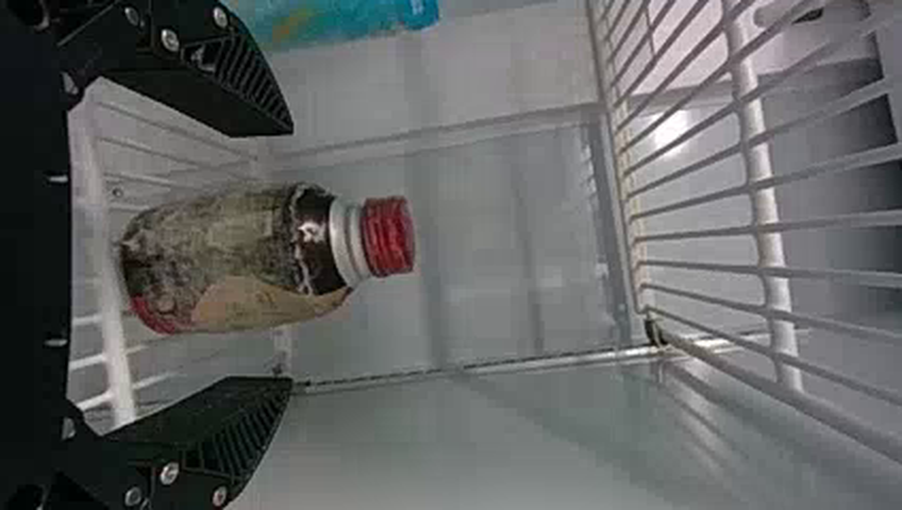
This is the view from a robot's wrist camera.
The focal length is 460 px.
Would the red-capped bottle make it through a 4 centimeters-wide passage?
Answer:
No
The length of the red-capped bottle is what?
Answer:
13.1 centimeters
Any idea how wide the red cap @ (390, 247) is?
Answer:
2.1 centimeters
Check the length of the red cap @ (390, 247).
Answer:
3.4 centimeters
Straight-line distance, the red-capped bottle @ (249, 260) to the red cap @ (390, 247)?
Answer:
6.1 centimeters
